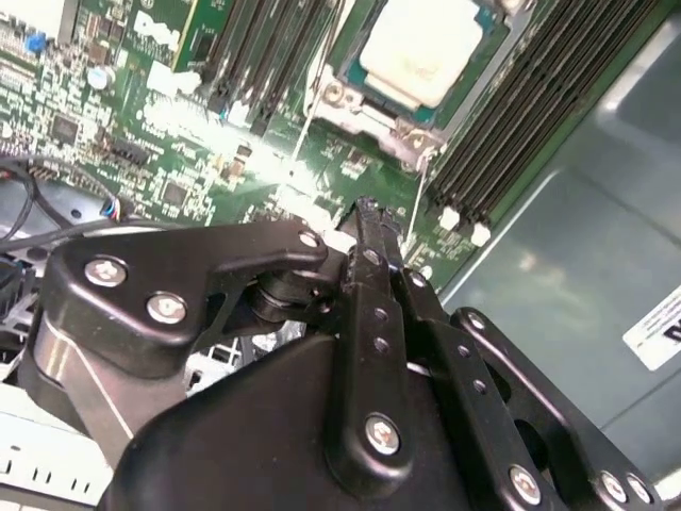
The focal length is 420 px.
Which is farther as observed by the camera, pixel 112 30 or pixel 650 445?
pixel 112 30

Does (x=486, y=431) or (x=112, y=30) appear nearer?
(x=486, y=431)

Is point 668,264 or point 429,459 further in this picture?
point 668,264

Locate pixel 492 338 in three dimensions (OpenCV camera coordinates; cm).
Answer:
(4.1, 2.3, 11.4)

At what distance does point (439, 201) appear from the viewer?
21.2cm

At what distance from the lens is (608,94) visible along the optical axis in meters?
0.200

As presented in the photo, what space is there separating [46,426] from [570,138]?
289 mm

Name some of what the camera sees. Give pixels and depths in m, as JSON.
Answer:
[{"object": "green circuit board", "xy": [160, 128], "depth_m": 0.205}]

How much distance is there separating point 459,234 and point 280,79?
0.117 m

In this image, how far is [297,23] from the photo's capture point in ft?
0.593

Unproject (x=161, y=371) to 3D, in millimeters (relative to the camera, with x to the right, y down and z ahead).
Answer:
(-28, 19, 67)

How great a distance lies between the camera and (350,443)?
0.058 metres

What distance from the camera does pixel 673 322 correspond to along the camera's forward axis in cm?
13.2

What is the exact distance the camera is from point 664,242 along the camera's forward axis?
5.74 inches

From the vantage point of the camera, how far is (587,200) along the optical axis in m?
0.185

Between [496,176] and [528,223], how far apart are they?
2.9 cm

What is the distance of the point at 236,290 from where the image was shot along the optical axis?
0.316ft

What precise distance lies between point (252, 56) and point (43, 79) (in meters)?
0.098
